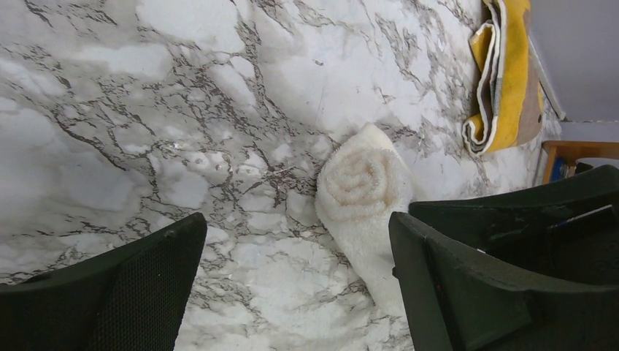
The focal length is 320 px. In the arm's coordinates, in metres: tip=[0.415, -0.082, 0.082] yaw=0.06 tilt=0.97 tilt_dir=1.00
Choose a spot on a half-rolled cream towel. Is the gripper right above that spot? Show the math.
Half-rolled cream towel: pixel (366, 186)
Spot straight below the gripper: (228, 196)
Gap right in the image ~ 0.090 m
Gap up in the image ~ 0.002 m
Image right, in the arm's axes = (cos(yaw), sin(yaw)) = (cos(0.06), sin(0.06)) = (0.998, 0.060)
Image up, in the arm's axes = (-sin(yaw), cos(yaw)) = (-0.060, 0.998)
Move = gap right * image right + gap up * image up = 0.090 * (0.998, 0.060) + 0.002 * (-0.060, 0.998) = (0.090, 0.007) m
Goal = tip + move = (0.415, -0.082) + (0.090, 0.007) = (0.505, -0.075) m
Distance to move = sqrt(0.090**2 + 0.007**2) = 0.090 m
Lined up (within 0.02 m)? 0.090 >= 0.02, so no
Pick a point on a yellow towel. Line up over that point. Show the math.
Yellow towel: pixel (506, 124)
Spot straight below the gripper: (228, 196)
Gap right in the image ~ 0.351 m
Gap up in the image ~ 0.051 m
Image right, in the arm's axes = (cos(yaw), sin(yaw)) = (cos(0.06), sin(0.06)) = (0.998, 0.060)
Image up, in the arm's axes = (-sin(yaw), cos(yaw)) = (-0.060, 0.998)
Move = gap right * image right + gap up * image up = 0.351 * (0.998, 0.060) + 0.051 * (-0.060, 0.998) = (0.347, 0.072) m
Goal = tip + move = (0.415, -0.082) + (0.347, 0.072) = (0.762, -0.010) m
Distance to move = sqrt(0.347**2 + 0.072**2) = 0.354 m
Lined up before the move (within 0.02 m)? 0.354 >= 0.02, so no
